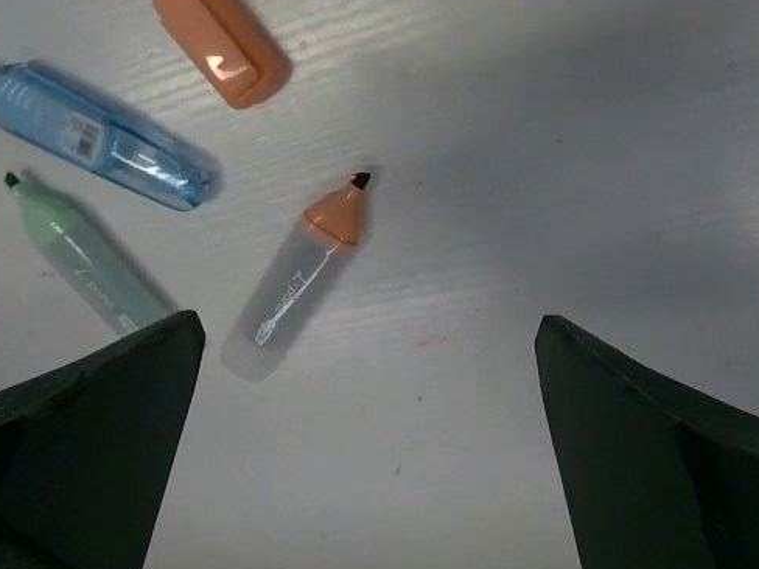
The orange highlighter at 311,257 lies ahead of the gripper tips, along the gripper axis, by 7.3 centimeters.
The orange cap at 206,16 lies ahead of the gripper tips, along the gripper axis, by 10.5 centimeters.
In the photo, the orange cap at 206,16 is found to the left of the gripper.
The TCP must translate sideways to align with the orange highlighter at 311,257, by 2.6 centimeters left.
